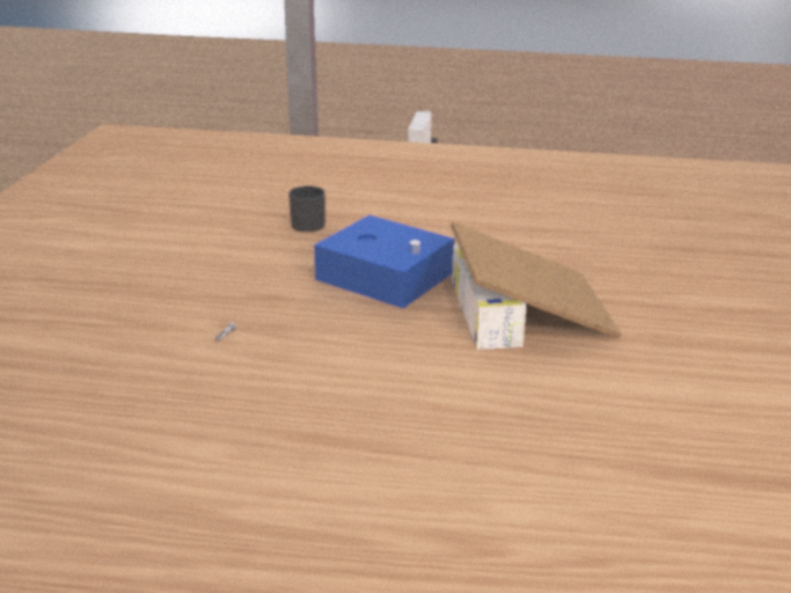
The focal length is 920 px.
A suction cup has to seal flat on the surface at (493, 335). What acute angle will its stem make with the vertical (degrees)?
roughly 90 deg

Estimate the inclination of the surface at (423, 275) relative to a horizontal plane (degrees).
roughly 90 deg

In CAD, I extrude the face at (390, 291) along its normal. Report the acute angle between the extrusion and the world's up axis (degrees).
roughly 90 deg

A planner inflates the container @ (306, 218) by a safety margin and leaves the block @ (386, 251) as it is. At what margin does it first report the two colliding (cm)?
roughly 6.2 centimetres

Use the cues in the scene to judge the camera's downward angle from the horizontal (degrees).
roughly 28 deg

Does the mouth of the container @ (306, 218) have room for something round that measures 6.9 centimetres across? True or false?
false

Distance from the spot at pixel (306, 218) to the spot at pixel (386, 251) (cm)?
roughly 13.8 centimetres

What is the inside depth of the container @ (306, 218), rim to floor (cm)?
roughly 3.2 centimetres

